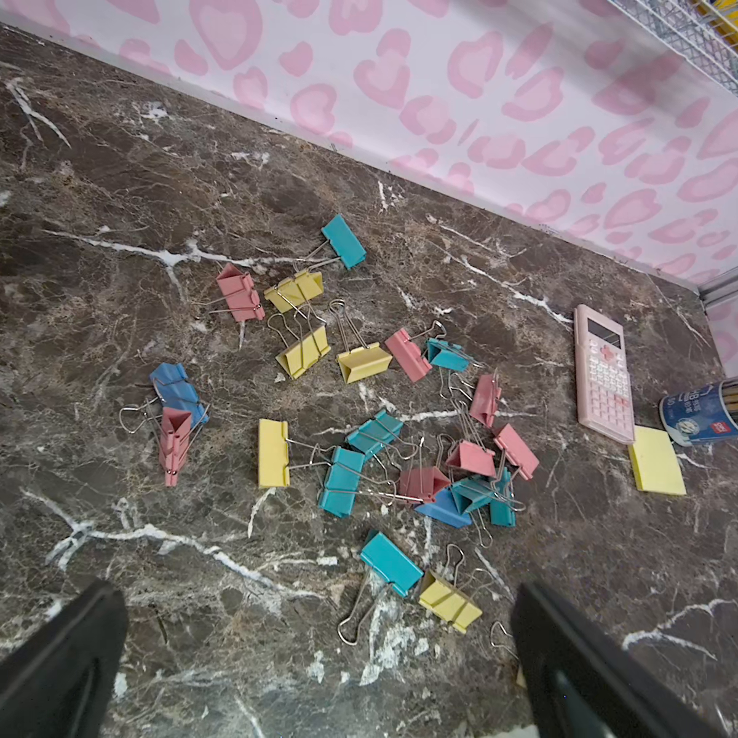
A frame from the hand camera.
**Question:** Could you estimate how far the pink clip located at x=511, y=441 is from the fingertips of the gripper? Measure in inches. Just the number.
**Answer:** 15.5

**Question:** Give the distance from the end effector fingertips to the teal binder clip located at x=384, y=557. Measure in inches. Just the number.
**Answer:** 11.0

**Question:** Tell me the sideways distance I'd have to cover to line up with the blue binder clip located at x=379, y=432. Measure in inches. Just the number. Count left as positive.
**Answer:** -2.2

**Question:** How far is it, along the gripper's heading, from the fingertips to the blue binder clip located at x=379, y=432? Measure in inches. Just the number.
**Answer:** 10.1

